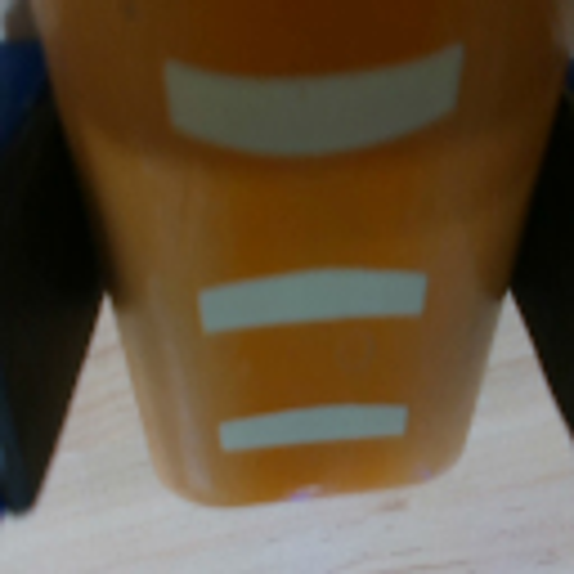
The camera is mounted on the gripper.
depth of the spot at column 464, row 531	134 mm
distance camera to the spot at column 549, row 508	131 mm
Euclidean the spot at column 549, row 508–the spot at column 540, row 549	16 mm
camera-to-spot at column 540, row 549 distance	141 mm
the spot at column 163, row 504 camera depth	118 mm
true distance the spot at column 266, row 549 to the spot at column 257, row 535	6 mm
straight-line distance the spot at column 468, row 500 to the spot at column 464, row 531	11 mm
